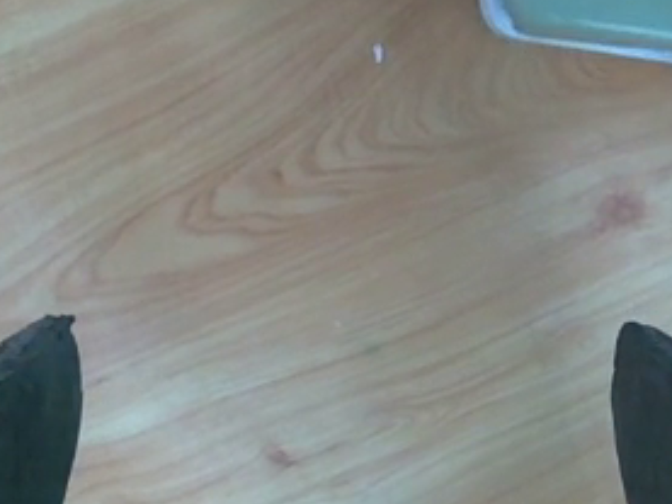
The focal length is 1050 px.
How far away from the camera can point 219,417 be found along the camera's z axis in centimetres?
32.7

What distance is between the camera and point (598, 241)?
0.33 m

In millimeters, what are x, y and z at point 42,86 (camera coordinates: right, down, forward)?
(-85, -48, 303)

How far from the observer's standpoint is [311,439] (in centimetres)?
33.1

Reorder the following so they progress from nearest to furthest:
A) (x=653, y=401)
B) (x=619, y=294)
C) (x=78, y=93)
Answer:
1. (x=653, y=401)
2. (x=78, y=93)
3. (x=619, y=294)

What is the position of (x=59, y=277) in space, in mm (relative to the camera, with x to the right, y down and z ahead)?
(-82, 7, 314)

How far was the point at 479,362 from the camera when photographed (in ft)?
1.09

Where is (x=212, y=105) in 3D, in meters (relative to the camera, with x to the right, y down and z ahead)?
(-0.036, -0.043, 0.309)

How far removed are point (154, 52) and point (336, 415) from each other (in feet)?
0.41

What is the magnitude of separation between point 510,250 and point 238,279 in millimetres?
84

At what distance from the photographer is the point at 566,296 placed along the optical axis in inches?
13.01

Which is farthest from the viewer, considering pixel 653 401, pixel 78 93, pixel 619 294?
pixel 619 294

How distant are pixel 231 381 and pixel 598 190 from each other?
12.8cm

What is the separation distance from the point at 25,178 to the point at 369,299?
4.29 inches

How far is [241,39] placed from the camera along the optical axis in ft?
1.00

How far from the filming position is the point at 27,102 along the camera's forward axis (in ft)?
1.00

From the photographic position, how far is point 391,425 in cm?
33.2

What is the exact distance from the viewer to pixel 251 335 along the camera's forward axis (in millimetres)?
323

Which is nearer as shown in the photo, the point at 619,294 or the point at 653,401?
the point at 653,401

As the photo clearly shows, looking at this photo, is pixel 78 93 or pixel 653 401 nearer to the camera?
pixel 653 401

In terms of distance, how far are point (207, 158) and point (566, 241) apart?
0.11 meters

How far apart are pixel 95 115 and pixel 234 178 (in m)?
0.04
